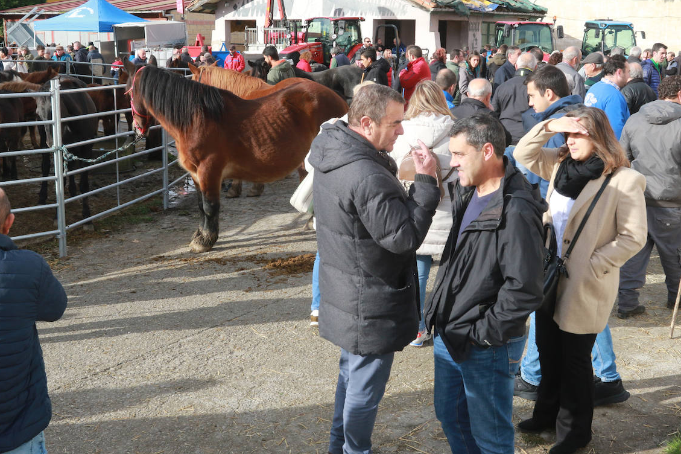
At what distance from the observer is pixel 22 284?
2.25 meters

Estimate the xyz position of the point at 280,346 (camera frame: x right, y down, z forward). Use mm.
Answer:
(-432, 857, 4757)

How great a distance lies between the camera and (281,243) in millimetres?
7162

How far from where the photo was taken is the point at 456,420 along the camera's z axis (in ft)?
9.50

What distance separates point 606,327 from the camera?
3.87 metres

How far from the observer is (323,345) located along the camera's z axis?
478cm

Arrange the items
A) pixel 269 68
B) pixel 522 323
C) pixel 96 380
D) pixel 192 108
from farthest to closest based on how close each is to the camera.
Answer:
pixel 269 68, pixel 192 108, pixel 96 380, pixel 522 323

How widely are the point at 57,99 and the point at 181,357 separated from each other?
131 inches

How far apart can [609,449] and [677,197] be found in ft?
8.22

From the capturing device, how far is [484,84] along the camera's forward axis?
224 inches

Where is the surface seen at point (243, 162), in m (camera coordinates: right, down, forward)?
(-1.04, -0.69, 7.06)

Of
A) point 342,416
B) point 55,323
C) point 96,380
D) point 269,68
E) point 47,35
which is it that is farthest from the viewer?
point 47,35

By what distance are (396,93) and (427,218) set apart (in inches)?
22.6

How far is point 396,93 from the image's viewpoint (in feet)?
9.35

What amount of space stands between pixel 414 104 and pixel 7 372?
2.74m

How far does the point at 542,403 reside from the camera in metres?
3.65

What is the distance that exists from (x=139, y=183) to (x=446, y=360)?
26.7 ft

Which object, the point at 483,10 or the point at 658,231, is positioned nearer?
the point at 658,231

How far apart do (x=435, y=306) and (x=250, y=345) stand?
2291 millimetres

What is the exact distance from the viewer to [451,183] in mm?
3284

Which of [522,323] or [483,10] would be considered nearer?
[522,323]

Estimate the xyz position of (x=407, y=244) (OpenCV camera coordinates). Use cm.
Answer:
(26, 7, 261)

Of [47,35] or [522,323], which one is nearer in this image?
[522,323]
